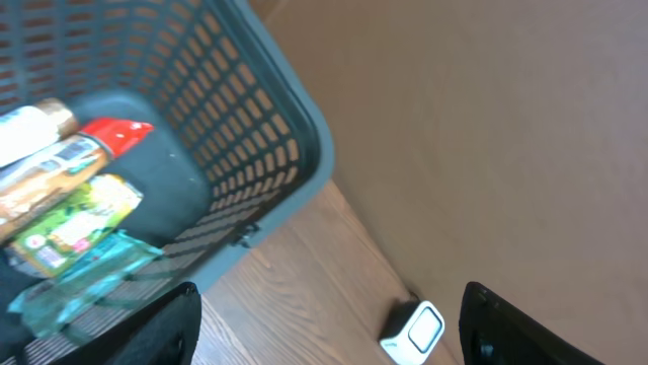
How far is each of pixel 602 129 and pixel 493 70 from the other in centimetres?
17.0

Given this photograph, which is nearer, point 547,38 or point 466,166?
point 547,38

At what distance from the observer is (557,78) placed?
1.513 feet

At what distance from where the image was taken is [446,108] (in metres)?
0.571

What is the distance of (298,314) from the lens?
60.3 centimetres

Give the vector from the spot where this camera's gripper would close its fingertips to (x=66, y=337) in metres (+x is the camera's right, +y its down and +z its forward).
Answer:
(-0.239, 0.109, 0.207)

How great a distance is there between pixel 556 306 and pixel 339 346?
422 mm

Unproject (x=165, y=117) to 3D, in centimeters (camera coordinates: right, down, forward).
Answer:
(-24.6, -10.2, 50.4)

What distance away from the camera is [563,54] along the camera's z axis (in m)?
0.445

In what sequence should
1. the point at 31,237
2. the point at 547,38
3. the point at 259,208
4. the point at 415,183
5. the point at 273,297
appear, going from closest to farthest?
the point at 259,208 → the point at 31,237 → the point at 547,38 → the point at 273,297 → the point at 415,183

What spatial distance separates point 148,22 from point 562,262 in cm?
73.2

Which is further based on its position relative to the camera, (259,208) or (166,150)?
(166,150)

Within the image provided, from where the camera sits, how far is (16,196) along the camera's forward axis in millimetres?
335

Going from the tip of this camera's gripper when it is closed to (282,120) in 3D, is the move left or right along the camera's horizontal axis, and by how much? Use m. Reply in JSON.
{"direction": "left", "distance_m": 0.048}

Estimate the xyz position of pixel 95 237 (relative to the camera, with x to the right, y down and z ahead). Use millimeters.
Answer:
(-270, 64, 383)

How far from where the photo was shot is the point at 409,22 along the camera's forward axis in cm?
54.1

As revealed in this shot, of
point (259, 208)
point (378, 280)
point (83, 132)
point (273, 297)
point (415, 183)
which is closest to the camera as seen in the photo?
point (259, 208)

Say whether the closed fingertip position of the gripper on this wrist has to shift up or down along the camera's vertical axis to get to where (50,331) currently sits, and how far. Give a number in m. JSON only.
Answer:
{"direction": "down", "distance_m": 0.111}

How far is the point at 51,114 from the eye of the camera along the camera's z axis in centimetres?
38.8

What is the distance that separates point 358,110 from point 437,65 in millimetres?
179

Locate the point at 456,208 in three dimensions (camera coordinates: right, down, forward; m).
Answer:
(0.259, 0.049, 0.649)

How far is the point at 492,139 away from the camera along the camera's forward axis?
550 millimetres

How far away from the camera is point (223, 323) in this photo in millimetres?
514

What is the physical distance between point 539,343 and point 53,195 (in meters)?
0.451

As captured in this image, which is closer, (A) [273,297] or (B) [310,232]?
(A) [273,297]

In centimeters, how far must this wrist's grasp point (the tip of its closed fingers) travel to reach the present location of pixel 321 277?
58.9

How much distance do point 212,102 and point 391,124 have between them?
1.148 feet
